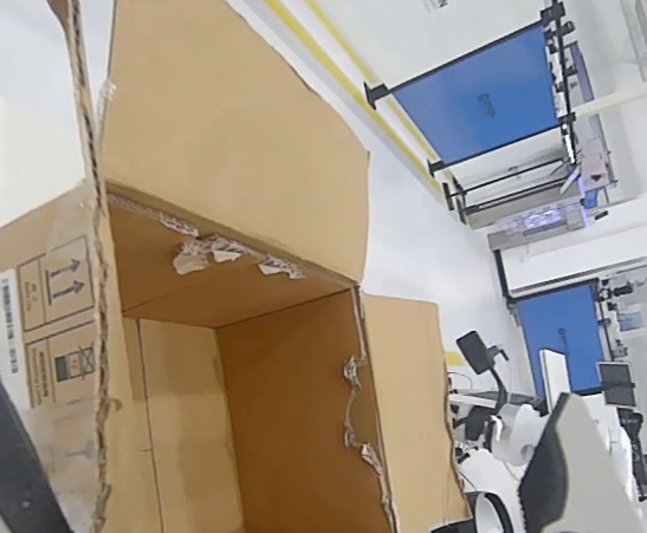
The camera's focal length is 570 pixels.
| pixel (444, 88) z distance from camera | 3.9 meters |
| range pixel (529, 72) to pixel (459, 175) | 1.4 meters |
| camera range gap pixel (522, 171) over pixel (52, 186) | 4.7 meters |
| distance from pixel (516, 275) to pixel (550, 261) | 0.4 meters |
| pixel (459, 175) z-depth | 5.1 meters |
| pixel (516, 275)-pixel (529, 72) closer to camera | pixel (529, 72) |
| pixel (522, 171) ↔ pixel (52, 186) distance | 5.1 meters |
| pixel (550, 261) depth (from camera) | 5.9 meters |
